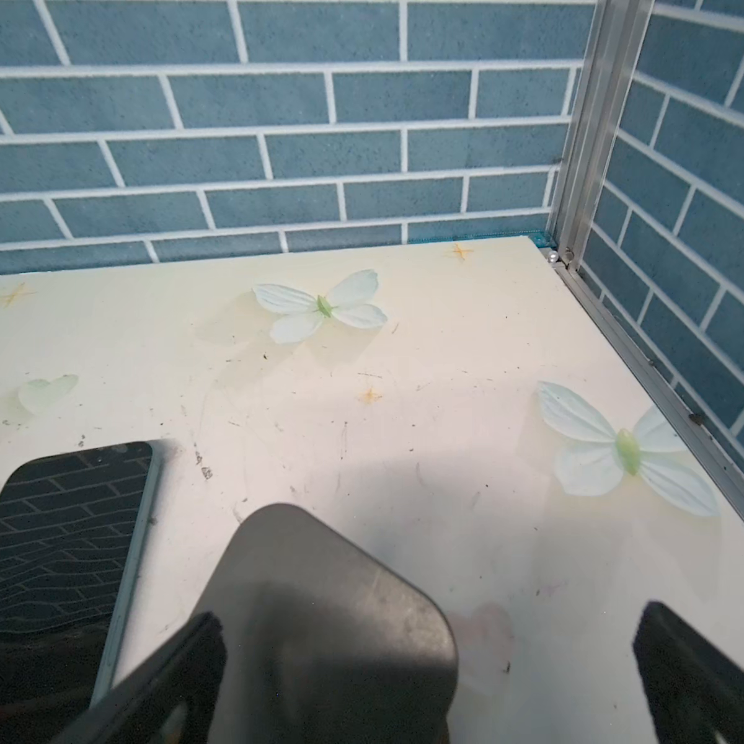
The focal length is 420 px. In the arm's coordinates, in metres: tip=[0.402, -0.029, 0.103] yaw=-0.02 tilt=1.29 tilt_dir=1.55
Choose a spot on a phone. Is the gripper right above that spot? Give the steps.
Phone: pixel (17, 659)
Going straight down, the gripper lands at: (417, 632)
Gap right in the picture ≈ -0.157 m
Gap up in the picture ≈ 0.019 m, after correcting for the viewing angle (in raw pixels, the point is below the landing spot)
Picture right, in the arm's axes = (cos(yaw), sin(yaw)) = (cos(-0.02), sin(-0.02)) = (1.000, -0.020)
Picture up, in the arm's axes = (-sin(yaw), cos(yaw)) = (0.020, 1.000)
Move = gap right * picture right + gap up * picture up = -0.157 * (1.000, -0.020) + 0.019 * (0.020, 1.000) = (-0.157, 0.022) m
Target = tip + move = (0.402, -0.029) + (-0.157, 0.022) = (0.245, -0.007) m
Distance to move = sqrt((-0.157)^2 + 0.022^2) = 0.159 m
Lined up (within 0.02 m)? 0.159 >= 0.02, so no
